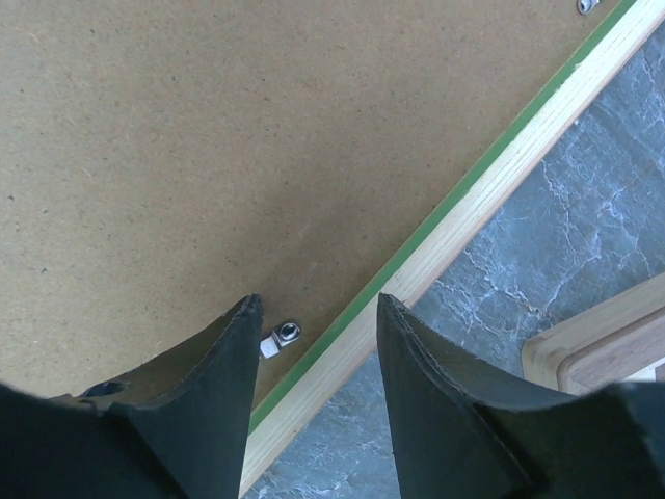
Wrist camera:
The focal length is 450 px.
[request] What's the camera's distance to point 197,429? A rough figure will do.
[reply] Relative to the camera, point 197,429 sits at a depth of 7 cm.
[request] Distance, point 197,429 to point 286,42? A rough figure will do.
[reply] Measured in 3D, the distance from point 197,429 to point 286,42 is 12 cm.
[request] Compute the depth of point 663,146 in camera coordinates. A rough figure will do.
[reply] The estimated depth of point 663,146 from the camera is 22 cm.
[request] I want to know how far point 286,42 is from the camera. A rough figure will do.
[reply] Relative to the camera, point 286,42 sits at a depth of 14 cm.
[request] Guess how far point 222,216 is from the lens. A rough figure will do.
[reply] The estimated depth of point 222,216 from the camera is 15 cm.
